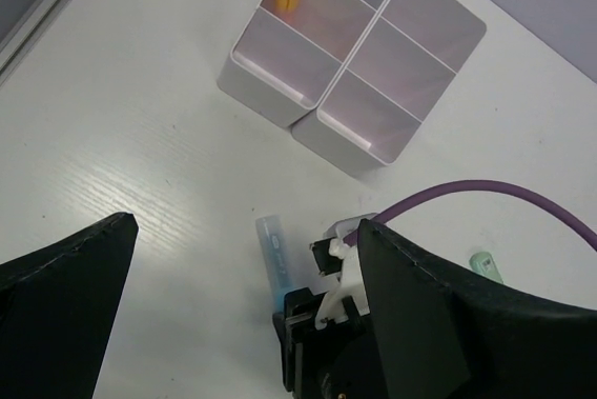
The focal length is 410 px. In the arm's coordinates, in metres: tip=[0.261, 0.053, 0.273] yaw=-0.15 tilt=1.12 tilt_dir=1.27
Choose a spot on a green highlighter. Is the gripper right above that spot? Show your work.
Green highlighter: at (481, 262)
Going straight down, the gripper lands at: (171, 251)
Offset right in the image ≈ 0.358 m
Offset up in the image ≈ -0.006 m
Image right, in the arm's axes = (cos(yaw), sin(yaw)) = (cos(-0.15), sin(-0.15)) = (0.989, -0.149)
Image up, in the arm's axes = (-sin(yaw), cos(yaw)) = (0.149, 0.989)
Move = offset right × image right + offset up × image up = 0.358 × (0.989, -0.149) + (-0.006) × (0.149, 0.989) = (0.353, -0.059) m
New position = tip + move = (0.261, 0.053) + (0.353, -0.059) = (0.614, -0.006) m
Distance to move = √(0.353² + (-0.059)²) = 0.358 m
Lined up (within 0.02 m)? 0.358 ≥ 0.02, so no
